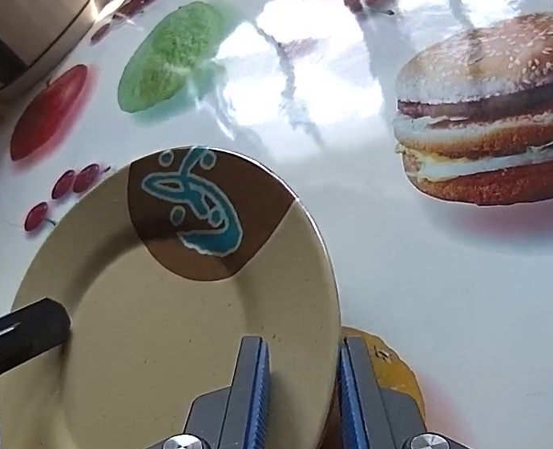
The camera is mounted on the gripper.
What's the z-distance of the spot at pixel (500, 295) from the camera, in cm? 12.3
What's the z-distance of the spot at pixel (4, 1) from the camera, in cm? 31.6
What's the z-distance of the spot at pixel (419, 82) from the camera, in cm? 17.3
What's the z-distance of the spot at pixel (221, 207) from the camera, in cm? 16.0
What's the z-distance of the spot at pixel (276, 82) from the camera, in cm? 21.1
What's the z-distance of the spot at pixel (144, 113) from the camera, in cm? 25.3
